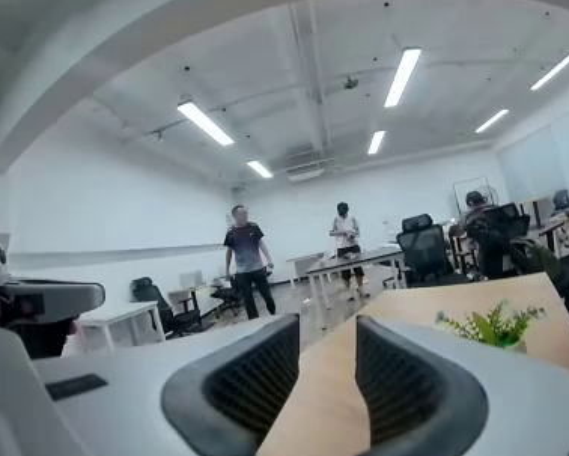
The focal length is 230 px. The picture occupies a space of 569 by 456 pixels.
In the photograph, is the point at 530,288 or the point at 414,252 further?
the point at 414,252

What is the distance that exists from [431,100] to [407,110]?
0.583 meters

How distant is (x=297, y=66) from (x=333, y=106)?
1.420 m

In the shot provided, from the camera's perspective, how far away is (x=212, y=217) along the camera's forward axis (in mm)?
5210

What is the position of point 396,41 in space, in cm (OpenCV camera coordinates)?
(144.9, -258.9, 227.1)

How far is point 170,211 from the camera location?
4038mm

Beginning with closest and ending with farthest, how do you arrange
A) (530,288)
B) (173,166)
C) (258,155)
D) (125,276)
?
(530,288)
(125,276)
(173,166)
(258,155)

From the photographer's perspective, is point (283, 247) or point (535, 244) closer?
point (535, 244)

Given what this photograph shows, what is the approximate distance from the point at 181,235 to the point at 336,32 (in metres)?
4.112

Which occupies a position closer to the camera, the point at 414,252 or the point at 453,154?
the point at 414,252

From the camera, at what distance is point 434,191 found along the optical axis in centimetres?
488.9

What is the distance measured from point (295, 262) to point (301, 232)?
0.852 m

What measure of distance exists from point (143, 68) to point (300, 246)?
4.816 metres

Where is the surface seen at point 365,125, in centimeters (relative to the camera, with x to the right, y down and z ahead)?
(180.3, -236.8, 467.0)

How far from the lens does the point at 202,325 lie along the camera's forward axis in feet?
12.749

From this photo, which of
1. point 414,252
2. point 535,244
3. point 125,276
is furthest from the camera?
point 125,276

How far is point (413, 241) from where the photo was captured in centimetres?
210.3

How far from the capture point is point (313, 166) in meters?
5.577

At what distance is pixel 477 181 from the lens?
4.608 meters

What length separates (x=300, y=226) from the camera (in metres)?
5.821

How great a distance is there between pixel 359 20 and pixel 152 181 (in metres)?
3.934

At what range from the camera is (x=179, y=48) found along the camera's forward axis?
6.743 feet

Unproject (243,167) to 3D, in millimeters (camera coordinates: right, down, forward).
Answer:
(-1085, -1518, 5740)
